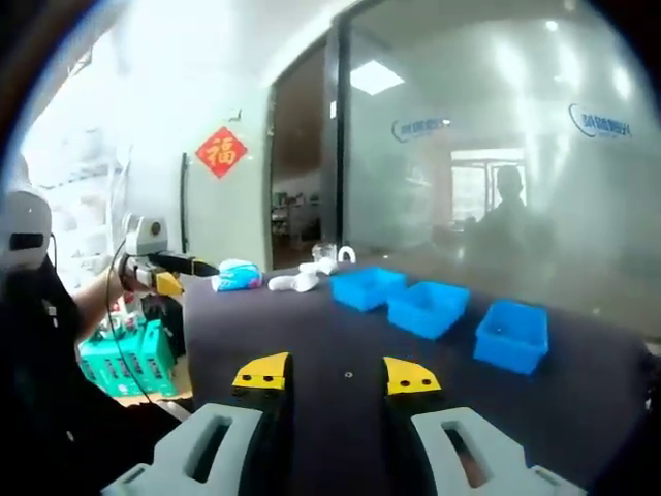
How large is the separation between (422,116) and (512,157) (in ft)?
1.114

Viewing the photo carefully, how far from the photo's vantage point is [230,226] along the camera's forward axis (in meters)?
1.577

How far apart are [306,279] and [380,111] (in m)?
0.714

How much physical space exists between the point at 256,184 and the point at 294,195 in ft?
1.268

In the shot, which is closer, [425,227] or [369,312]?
[369,312]

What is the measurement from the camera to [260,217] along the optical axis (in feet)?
5.575

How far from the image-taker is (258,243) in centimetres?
172.8

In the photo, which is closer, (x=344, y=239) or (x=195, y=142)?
(x=344, y=239)

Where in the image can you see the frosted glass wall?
[496, 155]

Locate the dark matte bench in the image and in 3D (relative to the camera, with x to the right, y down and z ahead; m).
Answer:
(309,330), at (-0.059, 0.136, 0.379)

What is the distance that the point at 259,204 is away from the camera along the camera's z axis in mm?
1670

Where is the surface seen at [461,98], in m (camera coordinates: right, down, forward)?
(0.378, -0.497, 0.484)

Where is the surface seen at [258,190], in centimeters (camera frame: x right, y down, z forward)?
(-67.6, -52.7, 164.3)

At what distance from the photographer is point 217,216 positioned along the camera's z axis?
59.07 inches

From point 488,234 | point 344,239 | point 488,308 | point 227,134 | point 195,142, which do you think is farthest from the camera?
point 227,134

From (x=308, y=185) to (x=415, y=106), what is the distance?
0.907 meters

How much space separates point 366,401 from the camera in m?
0.213

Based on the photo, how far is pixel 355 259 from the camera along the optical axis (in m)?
0.971

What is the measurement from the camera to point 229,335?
1.112 ft
